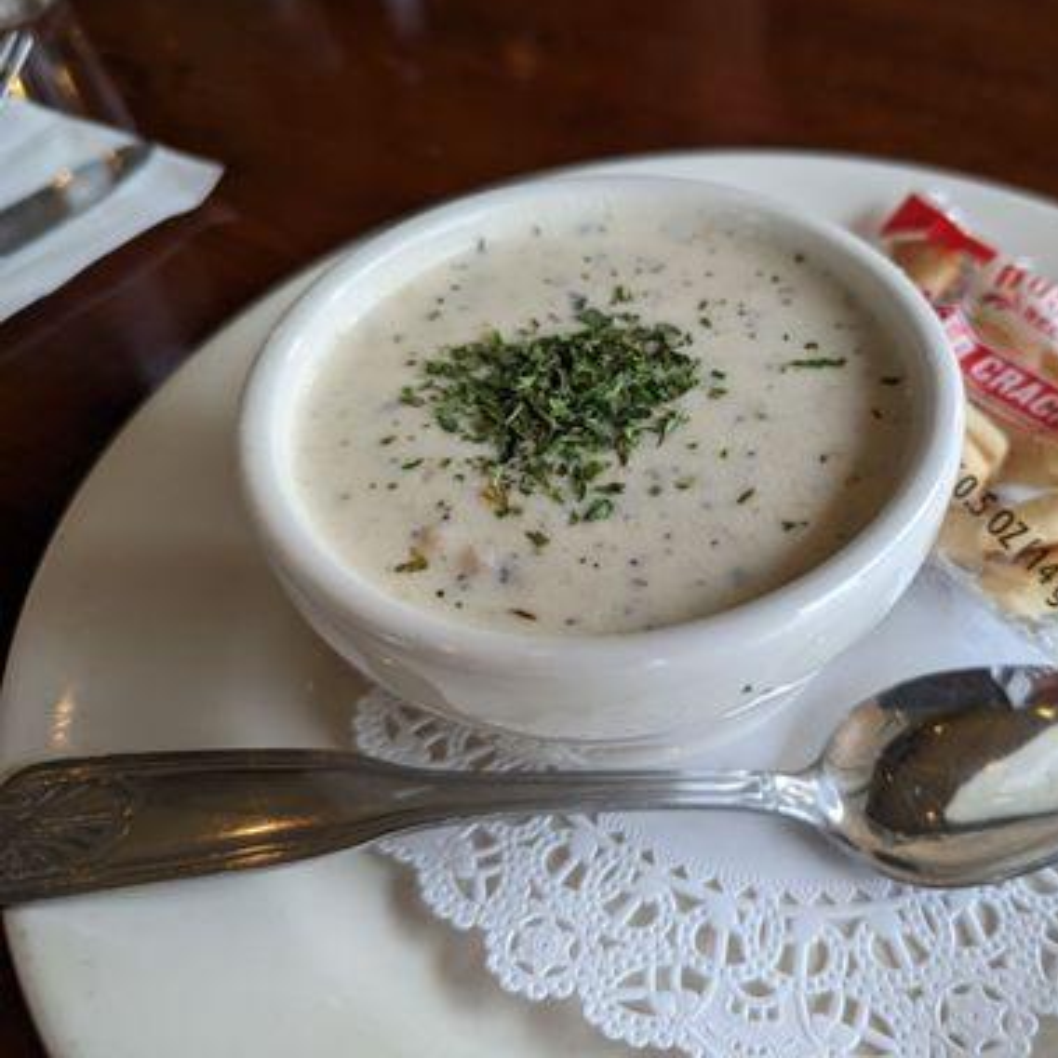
The rim of bowl at x=512, y=643 length?
0.105 metres
distance from camera to the spoon bowl at x=984, y=771?
0.298 metres
What's the physical length of the chopped parsley garnish at x=559, y=403?
0.046 metres
What is the direct line distance between the spoon bowl at x=984, y=771 and the creamy soup at x=601, y=428?
0.079 metres
how long the creamy soup in real life
0.095 metres
